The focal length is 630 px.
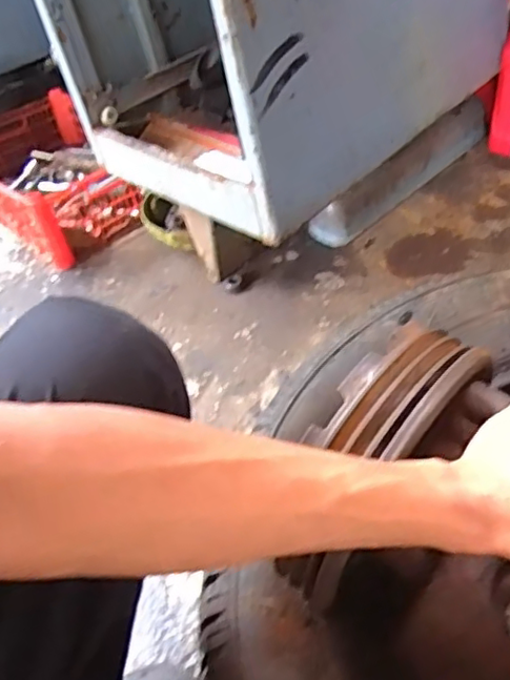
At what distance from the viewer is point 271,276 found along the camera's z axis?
1.04m

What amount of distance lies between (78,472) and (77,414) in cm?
3.1

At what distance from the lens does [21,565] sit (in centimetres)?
30.1

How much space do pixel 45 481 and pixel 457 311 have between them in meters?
0.50

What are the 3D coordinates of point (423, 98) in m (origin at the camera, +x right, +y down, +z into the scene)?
(0.258, -0.371, 0.912)

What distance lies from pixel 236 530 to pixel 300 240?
81.5 centimetres

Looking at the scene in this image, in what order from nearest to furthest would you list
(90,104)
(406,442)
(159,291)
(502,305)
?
(406,442) < (502,305) < (90,104) < (159,291)

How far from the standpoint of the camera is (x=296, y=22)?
67.2 cm

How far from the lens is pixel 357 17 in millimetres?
744

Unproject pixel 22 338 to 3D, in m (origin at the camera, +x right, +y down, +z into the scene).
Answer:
(-0.128, -0.003, 0.377)

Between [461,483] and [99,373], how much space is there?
0.688ft

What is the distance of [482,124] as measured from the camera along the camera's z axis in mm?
1200

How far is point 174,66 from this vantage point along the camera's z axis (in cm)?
99.9

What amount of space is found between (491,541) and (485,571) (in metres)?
0.04

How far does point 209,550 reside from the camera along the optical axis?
320 millimetres

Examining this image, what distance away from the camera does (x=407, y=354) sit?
432 millimetres

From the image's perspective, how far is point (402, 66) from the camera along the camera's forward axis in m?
0.85

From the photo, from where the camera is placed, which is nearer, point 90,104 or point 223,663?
point 223,663

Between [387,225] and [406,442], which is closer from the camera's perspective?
[406,442]

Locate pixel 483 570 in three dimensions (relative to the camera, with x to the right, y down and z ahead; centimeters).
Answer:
(13.5, 13.3, 37.7)

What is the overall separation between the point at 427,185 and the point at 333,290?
337mm

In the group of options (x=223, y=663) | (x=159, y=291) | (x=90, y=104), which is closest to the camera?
(x=223, y=663)

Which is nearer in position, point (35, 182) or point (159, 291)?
point (159, 291)
